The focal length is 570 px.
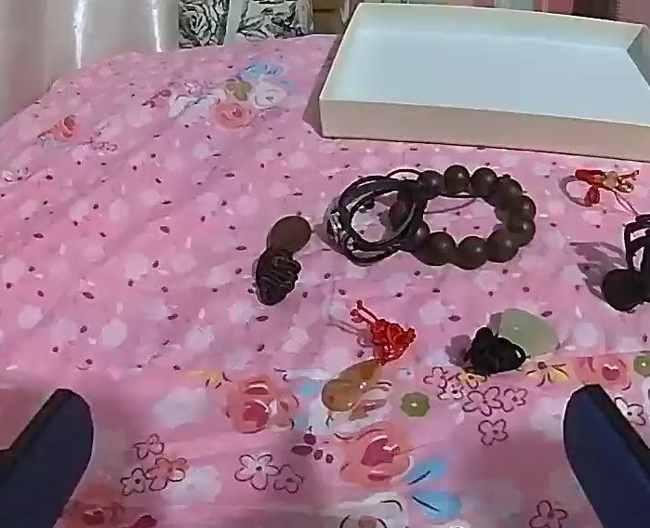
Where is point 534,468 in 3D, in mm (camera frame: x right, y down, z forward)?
(91, 90, 230)

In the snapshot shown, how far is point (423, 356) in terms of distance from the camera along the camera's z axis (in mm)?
284

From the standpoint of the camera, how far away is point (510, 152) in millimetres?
418

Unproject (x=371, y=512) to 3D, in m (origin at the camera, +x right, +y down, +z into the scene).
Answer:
(0.019, 0.103, 0.222)

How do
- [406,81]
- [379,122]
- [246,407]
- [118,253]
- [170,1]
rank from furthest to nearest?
[170,1]
[406,81]
[379,122]
[118,253]
[246,407]

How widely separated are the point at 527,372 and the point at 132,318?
8.43 inches

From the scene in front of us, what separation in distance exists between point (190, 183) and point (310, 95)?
6.17 inches

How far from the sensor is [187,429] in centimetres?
26.0

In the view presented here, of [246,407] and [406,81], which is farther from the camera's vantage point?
[406,81]

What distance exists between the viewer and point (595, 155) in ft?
1.34

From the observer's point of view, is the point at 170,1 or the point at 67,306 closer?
the point at 67,306

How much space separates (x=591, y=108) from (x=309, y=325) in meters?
0.34

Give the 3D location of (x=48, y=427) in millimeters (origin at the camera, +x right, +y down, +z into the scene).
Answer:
(-50, 30, 93)

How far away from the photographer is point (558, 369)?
27.0 centimetres

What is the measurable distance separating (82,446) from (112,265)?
0.828 ft

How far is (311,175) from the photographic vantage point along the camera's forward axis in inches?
16.17

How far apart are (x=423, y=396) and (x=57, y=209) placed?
0.943ft

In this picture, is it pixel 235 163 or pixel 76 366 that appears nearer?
pixel 76 366

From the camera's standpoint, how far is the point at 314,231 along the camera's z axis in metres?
0.36

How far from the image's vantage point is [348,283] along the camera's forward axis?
0.33 meters

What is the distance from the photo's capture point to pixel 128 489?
236 millimetres

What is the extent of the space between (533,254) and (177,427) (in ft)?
0.74

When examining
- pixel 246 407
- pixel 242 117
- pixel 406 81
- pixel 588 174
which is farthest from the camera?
pixel 406 81
